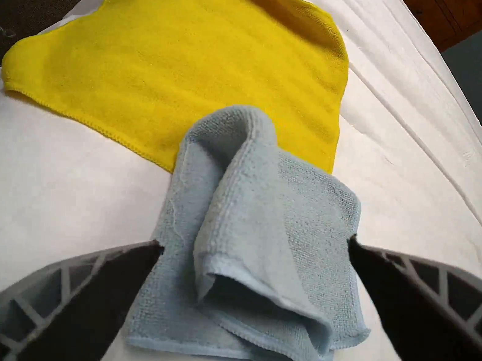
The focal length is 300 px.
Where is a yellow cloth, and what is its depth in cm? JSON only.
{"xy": [201, 35], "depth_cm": 23.8}
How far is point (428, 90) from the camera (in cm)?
56.2
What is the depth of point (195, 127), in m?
0.179
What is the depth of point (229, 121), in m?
0.167
